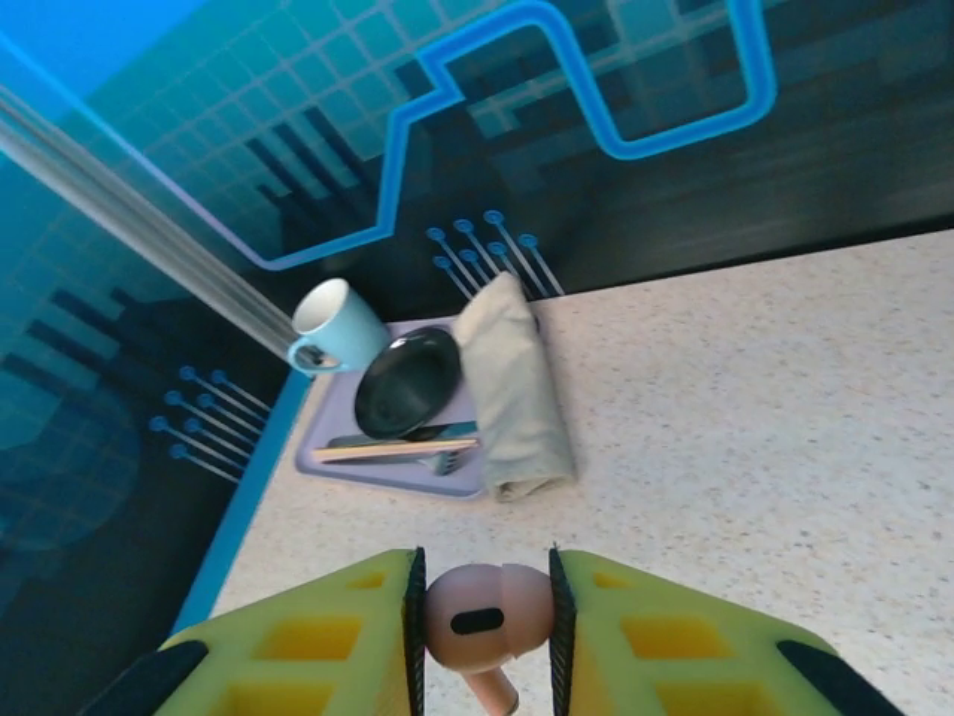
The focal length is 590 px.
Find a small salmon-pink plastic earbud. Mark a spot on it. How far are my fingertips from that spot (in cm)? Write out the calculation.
Where the fingertips would meet: pixel (487, 580), depth ~ 9.3 cm
Small salmon-pink plastic earbud: pixel (488, 615), depth ~ 8.2 cm
Ahead = object depth - fingertip depth = 8.2 - 9.3 = -1.1 cm
Right of the fingertips ~ 0.0 cm
Down from the fingertips ~ 0.1 cm
Distance = sqrt(ahead**2 + right**2 + down**2) = sqrt((-1.1)**2 + 0.0**2 + 0.1**2) = 1.1 cm
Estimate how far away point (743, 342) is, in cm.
49.9
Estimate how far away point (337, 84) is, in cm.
49.8
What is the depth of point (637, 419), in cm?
51.2
